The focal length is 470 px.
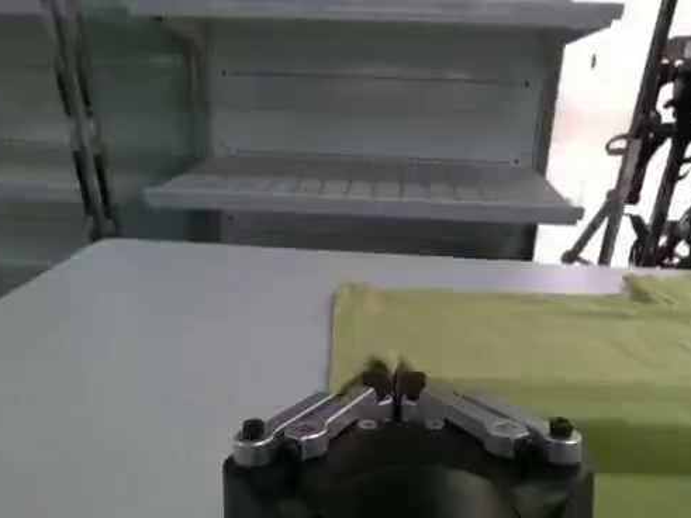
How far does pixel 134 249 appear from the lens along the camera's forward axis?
53.4 centimetres

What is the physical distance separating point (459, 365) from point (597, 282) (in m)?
0.227

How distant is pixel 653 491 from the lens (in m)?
0.235

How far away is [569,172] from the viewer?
1.271m

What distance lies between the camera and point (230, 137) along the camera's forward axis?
50.90 inches

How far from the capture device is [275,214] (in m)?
1.330

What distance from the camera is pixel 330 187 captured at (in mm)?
1034

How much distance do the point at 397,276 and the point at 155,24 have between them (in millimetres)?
887

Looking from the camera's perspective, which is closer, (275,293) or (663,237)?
(275,293)

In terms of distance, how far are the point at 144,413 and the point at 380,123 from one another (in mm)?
1075

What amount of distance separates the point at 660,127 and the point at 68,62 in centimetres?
120.3

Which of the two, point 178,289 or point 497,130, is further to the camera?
point 497,130

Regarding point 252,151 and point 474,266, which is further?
point 252,151

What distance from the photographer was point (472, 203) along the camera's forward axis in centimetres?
93.8

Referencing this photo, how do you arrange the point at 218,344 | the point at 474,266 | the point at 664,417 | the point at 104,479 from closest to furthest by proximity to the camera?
the point at 104,479
the point at 664,417
the point at 218,344
the point at 474,266

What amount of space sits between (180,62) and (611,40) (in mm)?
1099

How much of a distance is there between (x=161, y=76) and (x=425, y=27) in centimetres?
64.0

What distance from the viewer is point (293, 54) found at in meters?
1.201

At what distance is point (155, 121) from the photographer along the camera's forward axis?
1.057 metres

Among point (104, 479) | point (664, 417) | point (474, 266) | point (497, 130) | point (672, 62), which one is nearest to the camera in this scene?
point (104, 479)

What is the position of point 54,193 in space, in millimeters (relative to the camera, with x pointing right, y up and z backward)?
(-609, 137, -994)

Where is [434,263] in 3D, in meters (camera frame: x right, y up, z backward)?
(0.097, -0.005, -0.506)

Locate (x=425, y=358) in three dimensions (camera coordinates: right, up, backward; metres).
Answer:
(0.060, -0.074, -0.345)
